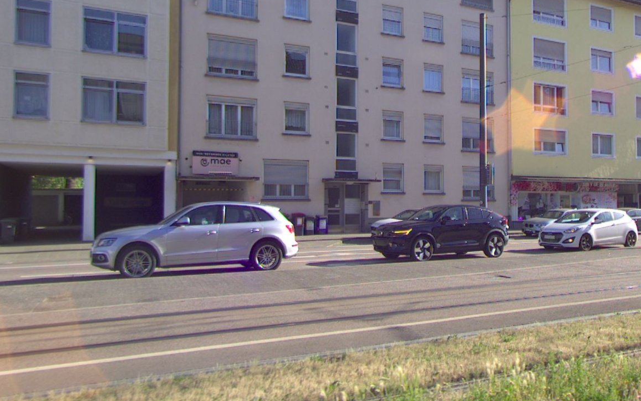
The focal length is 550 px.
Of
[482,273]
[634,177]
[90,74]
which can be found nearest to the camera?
[482,273]

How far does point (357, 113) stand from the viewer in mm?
28459

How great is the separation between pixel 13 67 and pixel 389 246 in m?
16.7

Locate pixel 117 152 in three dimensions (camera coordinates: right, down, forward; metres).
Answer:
(-8.46, -1.99, 24.69)

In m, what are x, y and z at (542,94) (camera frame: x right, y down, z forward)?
(14.23, -6.58, 33.27)

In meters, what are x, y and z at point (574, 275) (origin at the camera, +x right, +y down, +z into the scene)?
(4.82, 1.38, 9.85)

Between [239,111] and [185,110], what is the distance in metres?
2.54

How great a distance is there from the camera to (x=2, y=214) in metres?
23.4

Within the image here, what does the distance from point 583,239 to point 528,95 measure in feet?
54.9

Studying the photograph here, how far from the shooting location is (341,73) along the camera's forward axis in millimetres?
28161

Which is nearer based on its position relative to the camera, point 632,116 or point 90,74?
point 90,74

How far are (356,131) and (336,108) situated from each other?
4.94ft

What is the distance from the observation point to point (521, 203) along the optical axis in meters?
38.1

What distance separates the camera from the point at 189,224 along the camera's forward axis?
42.3 ft

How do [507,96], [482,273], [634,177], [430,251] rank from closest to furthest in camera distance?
[482,273] < [430,251] < [507,96] < [634,177]

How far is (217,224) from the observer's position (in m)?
13.1

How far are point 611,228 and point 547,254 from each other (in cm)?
713

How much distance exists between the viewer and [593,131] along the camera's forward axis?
3471 cm

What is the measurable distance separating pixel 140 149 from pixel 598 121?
92.4 feet

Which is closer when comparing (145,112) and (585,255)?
(585,255)

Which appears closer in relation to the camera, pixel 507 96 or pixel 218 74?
pixel 218 74

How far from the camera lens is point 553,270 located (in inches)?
417

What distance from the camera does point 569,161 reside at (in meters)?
33.6
